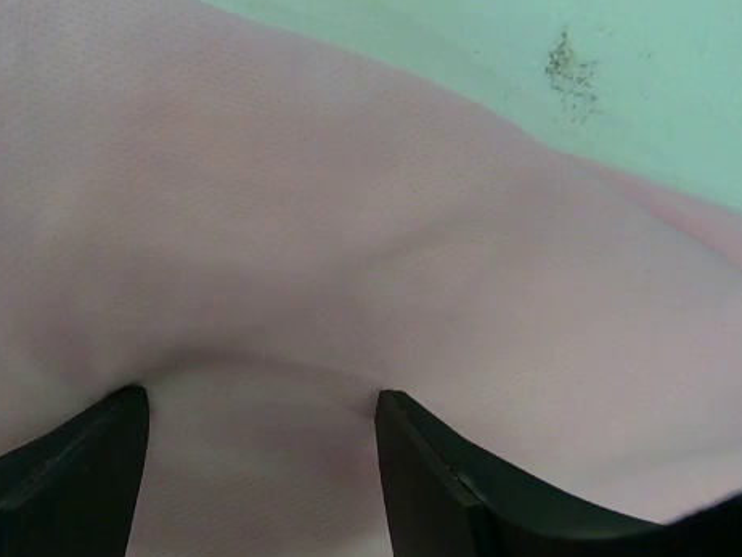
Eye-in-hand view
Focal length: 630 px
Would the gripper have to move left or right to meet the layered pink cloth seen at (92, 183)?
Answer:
left
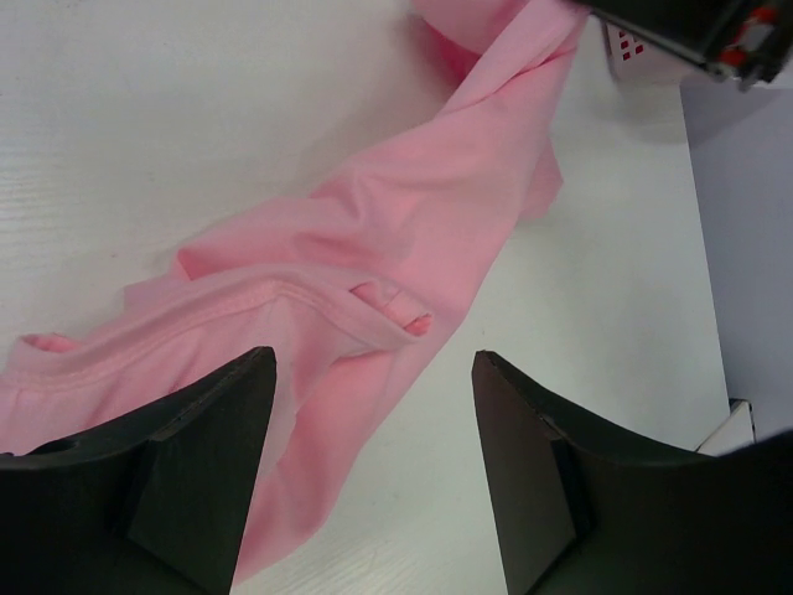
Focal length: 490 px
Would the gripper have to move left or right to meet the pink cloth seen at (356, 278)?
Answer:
left
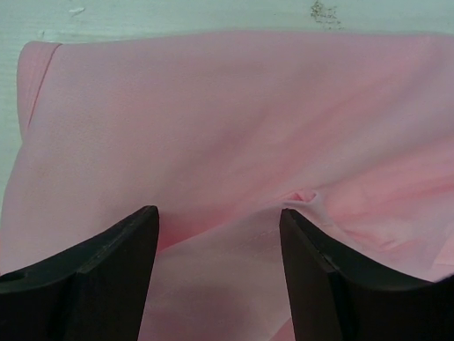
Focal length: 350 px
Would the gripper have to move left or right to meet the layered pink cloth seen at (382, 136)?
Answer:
right
